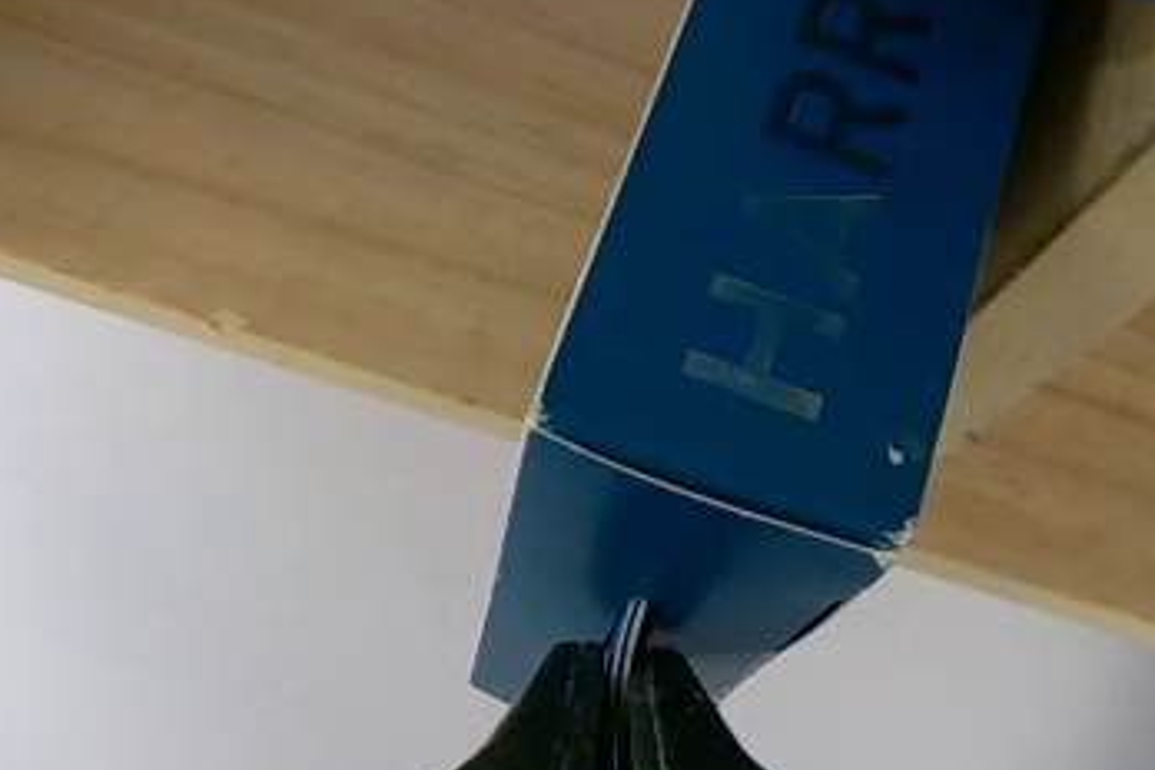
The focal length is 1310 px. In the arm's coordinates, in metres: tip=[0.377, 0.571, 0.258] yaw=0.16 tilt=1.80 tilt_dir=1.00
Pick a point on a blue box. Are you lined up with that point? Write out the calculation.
Blue box: pixel (748, 380)
Going straight down, the gripper lands at: (595, 654)
Gap right in the image: about 0.034 m
Gap up in the image: about -0.032 m (measured in the arm's xy plane; from this camera angle, the point appears above the landing spot)
Image right, in the arm's axes = (cos(yaw), sin(yaw)) = (cos(0.16), sin(0.16)) = (0.987, 0.159)
Image up, in the arm's axes = (-sin(yaw), cos(yaw)) = (-0.159, 0.987)
Move = gap right * image right + gap up * image up = 0.034 * (0.987, 0.159) + (-0.032) * (-0.159, 0.987) = (0.039, -0.026) m
Goal = tip + move = (0.377, 0.571) + (0.039, -0.026) = (0.416, 0.545) m
Length of the move = sqrt(0.039^2 + (-0.026)^2) = 0.047 m
Lined up (within 0.02 m)? 0.047 >= 0.02, so no
